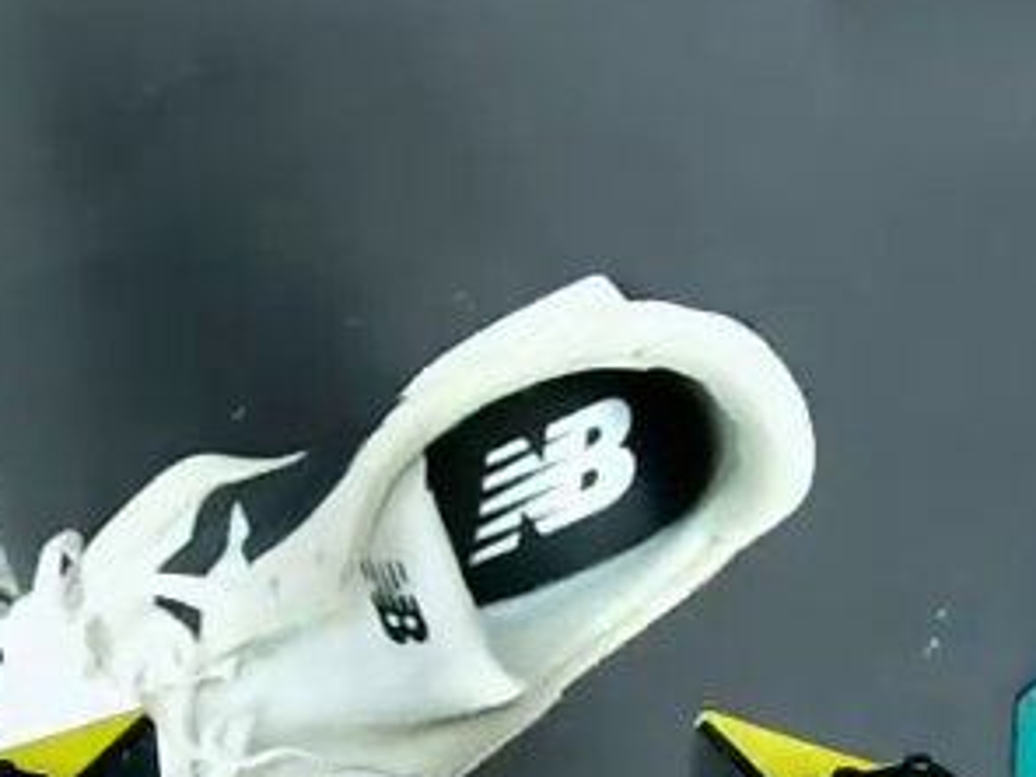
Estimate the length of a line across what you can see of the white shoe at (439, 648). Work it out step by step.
Actual span ≈ 7.6 cm
Edges: (353, 457), (489, 757)
Apparent span = √((489 - 353)² + (757 - 457)²) = 329 px
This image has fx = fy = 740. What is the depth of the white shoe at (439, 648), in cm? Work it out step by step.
Distance = focal length · actual span / apparent span = 740 · 7.6 / 329 = 17.1 cm
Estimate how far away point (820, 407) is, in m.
0.256
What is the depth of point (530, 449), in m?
0.217
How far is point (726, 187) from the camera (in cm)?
24.6
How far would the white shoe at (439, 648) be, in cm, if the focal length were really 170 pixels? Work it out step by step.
Distance = focal length · actual span / apparent span = 170 · 7.6 / 329 = 3.9 cm
